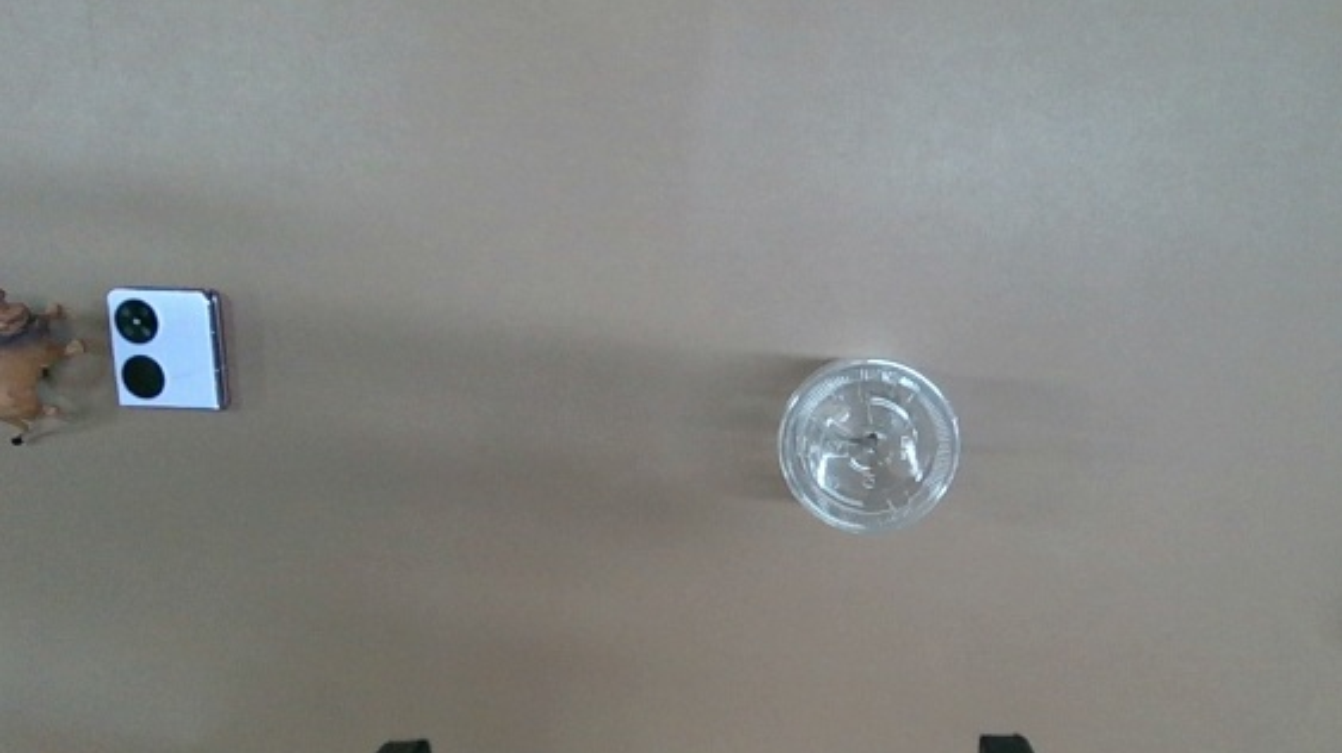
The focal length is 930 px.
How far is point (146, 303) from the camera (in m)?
0.638
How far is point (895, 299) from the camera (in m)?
0.628
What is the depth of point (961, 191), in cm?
61.2
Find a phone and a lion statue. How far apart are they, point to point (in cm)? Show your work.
Phone: at (165, 349), depth ≈ 64.4 cm
Lion statue: at (27, 375), depth ≈ 63.6 cm
Gap in the image plane ≈ 9.3 cm
Depth gap = 64.4 − 63.6 = 0.8 cm
Straight-line distance = √(gap in the image plane² + depth gap²) = √(9.3² + 0.8²) = 9.3 cm
